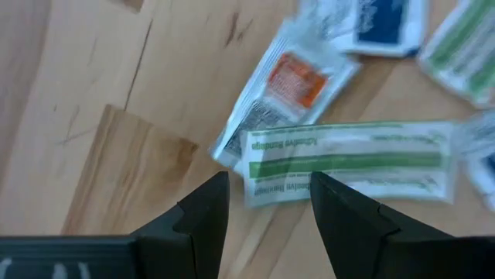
From the hand's current position, the green-striped strip packet at (349, 161) is to the right.
The camera's distance to the orange-marked packet at (282, 88) comes out to 4 inches.
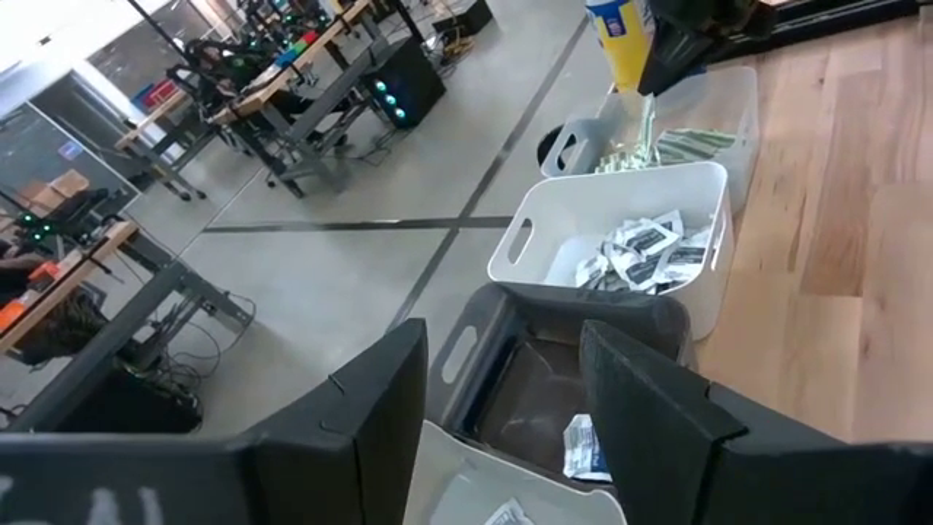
The camera's distance to the dark bin at (502, 381) comes out to 18 inches.
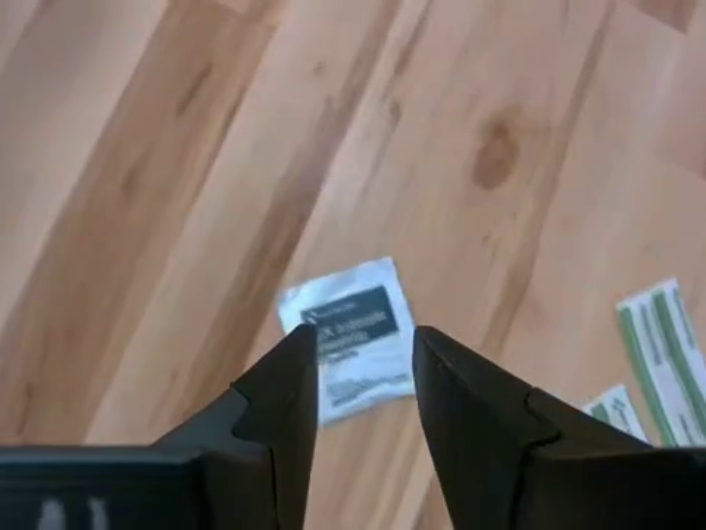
The camera's distance to the single white packet comes out to 8 inches.
